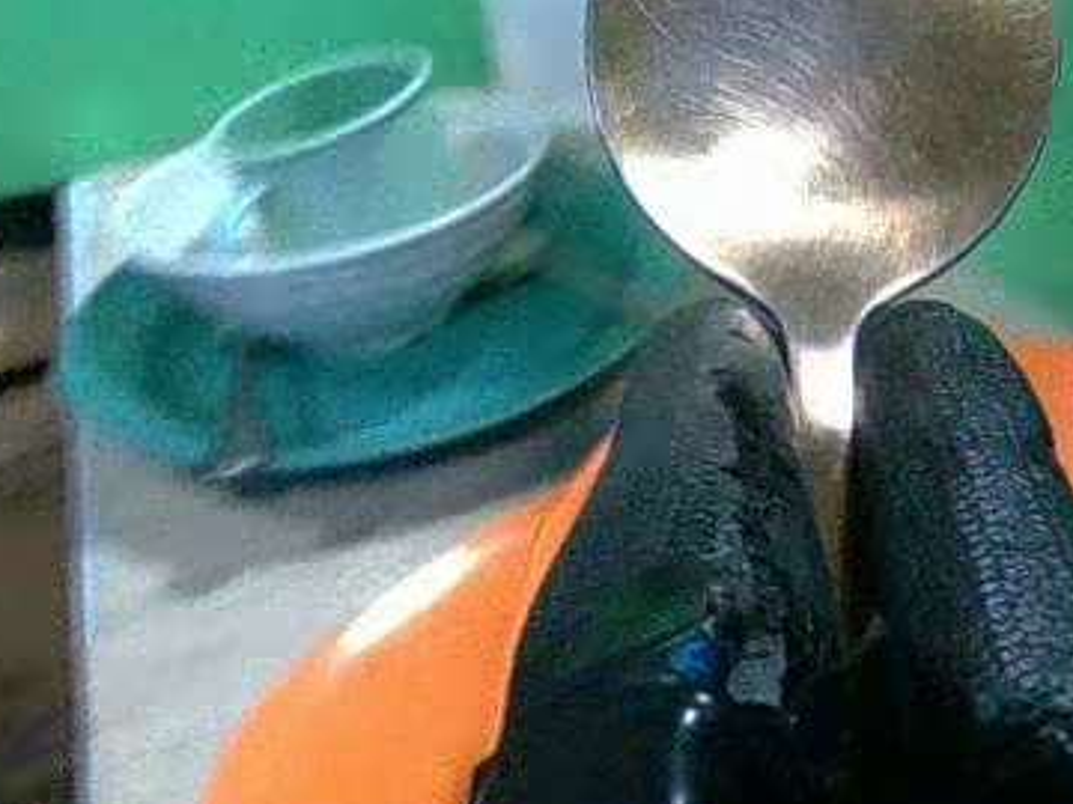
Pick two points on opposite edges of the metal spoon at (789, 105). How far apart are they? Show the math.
Actual size ≈ 4.4 cm
Endpoints: (591, 16), (1009, 204)
Size in pixels = √((1009 − 591)² + (204 − 16)²) = 458 px
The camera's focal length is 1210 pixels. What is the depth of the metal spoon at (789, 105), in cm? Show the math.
Distance from the camera = focal length × actual size ÷ size in pixels = 1210 × 4.4 ÷ 458 = 11.6 cm
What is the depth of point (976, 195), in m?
0.112
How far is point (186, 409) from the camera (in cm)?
40.2
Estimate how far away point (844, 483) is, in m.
0.087
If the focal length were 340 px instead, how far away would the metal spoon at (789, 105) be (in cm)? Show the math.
Distance from the camera = focal length × actual size ÷ size in pixels = 340 × 4.4 ÷ 458 = 3.3 cm
